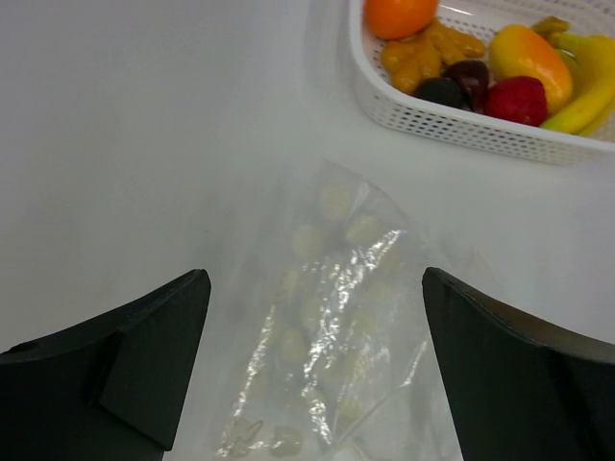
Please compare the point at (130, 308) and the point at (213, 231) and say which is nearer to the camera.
The point at (130, 308).
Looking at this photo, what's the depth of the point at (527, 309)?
39.9 centimeters.
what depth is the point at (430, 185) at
41.9 centimeters.
